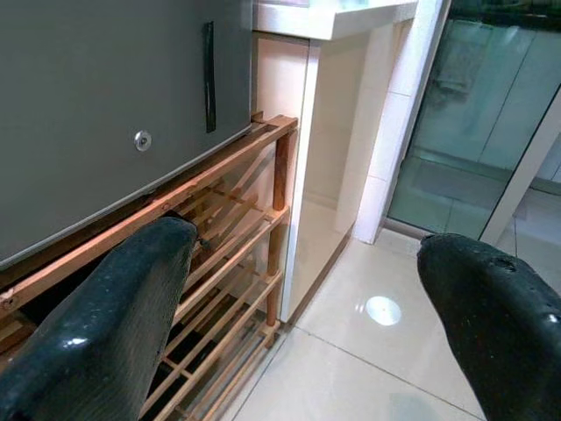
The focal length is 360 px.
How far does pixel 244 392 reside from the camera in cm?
81.4

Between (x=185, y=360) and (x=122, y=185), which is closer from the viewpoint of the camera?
(x=122, y=185)

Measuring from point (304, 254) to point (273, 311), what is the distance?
0.16 metres

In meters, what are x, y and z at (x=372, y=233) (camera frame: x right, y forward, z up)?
(0.311, 1.200, -0.089)

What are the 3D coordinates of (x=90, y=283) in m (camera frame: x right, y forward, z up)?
(-0.034, 0.063, -0.014)

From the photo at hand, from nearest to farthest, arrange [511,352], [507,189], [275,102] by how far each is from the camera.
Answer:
[511,352]
[275,102]
[507,189]

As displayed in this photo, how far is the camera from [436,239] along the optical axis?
0.09 metres

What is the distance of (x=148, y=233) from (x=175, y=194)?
0.31 metres

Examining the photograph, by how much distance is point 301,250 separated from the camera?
2.609ft

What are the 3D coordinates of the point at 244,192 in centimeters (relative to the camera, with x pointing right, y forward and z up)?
(-6.7, 65.8, 2.8)

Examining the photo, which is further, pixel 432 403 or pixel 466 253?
pixel 432 403

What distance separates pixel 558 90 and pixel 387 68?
52.1cm

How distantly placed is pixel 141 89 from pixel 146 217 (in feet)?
0.39

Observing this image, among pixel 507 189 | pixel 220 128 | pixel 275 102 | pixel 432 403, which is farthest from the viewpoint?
pixel 507 189

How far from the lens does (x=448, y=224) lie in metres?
1.32

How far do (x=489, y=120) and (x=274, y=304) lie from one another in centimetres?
90.9

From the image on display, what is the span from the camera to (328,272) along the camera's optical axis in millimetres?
1055

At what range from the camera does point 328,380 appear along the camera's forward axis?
0.84 metres

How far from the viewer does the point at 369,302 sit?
98.6 cm

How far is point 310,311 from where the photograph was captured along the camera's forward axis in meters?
0.96

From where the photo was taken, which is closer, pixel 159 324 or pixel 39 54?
pixel 159 324

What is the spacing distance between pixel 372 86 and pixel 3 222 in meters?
0.79

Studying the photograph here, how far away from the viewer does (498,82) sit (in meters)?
1.07
